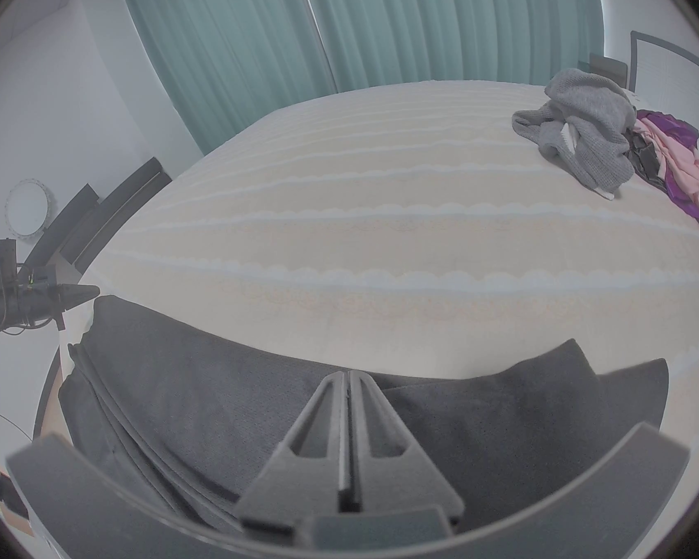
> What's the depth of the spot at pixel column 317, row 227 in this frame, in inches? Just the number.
7.8
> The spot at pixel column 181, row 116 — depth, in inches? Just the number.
57.2
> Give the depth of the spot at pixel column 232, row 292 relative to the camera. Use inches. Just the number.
6.9
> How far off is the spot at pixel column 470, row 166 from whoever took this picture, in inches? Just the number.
8.1
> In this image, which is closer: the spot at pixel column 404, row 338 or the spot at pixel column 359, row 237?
spot at pixel column 404, row 338
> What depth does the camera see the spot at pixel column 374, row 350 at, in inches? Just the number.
4.8
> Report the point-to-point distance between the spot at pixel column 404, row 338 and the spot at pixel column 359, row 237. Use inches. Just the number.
3.6
